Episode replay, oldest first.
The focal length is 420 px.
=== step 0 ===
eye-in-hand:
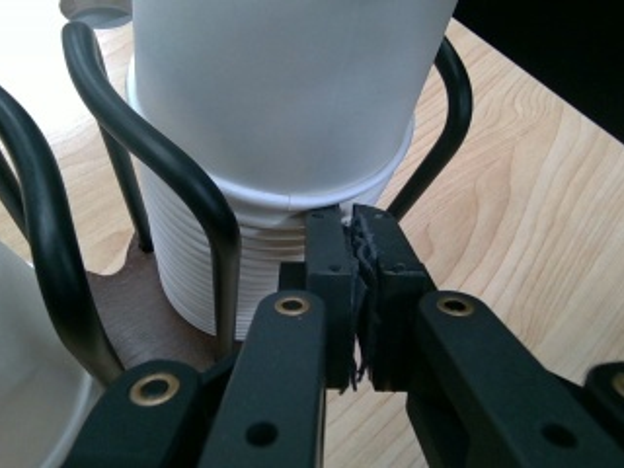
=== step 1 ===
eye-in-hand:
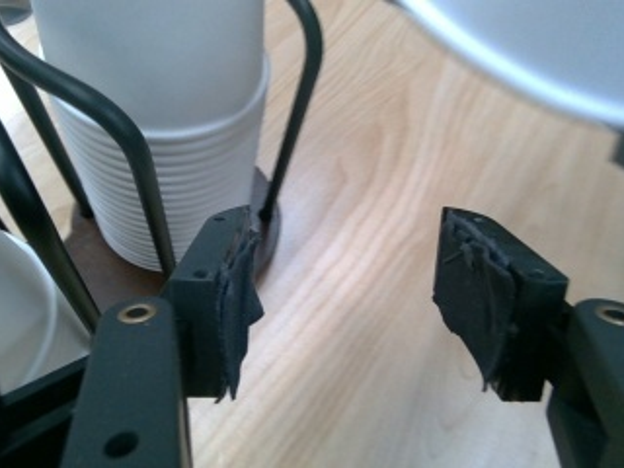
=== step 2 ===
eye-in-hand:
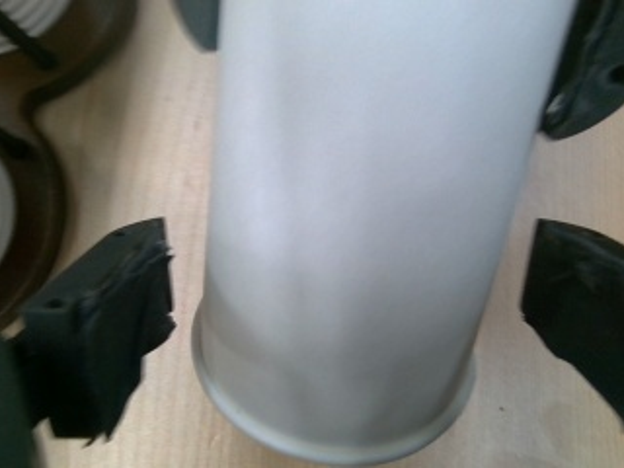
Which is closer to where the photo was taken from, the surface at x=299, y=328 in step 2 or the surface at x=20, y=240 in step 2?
It looks like the surface at x=299, y=328 in step 2 is nearer.
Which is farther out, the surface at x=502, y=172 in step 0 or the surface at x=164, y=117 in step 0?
The surface at x=502, y=172 in step 0, it's more distant.
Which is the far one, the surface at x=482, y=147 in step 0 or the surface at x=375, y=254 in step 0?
The surface at x=482, y=147 in step 0 is deeper.
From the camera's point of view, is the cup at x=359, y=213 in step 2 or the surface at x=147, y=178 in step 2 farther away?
My answer is the surface at x=147, y=178 in step 2.
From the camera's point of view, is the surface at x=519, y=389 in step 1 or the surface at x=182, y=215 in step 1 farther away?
Probably the surface at x=182, y=215 in step 1.
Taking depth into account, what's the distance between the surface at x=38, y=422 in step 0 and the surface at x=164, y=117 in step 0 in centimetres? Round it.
~8 cm
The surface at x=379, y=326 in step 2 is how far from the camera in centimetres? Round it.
It's roughly 7 cm from the lens.
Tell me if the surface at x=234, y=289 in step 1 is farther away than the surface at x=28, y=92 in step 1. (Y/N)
N
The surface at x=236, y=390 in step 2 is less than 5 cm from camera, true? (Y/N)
N
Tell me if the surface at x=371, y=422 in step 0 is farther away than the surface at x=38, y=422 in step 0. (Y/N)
Y
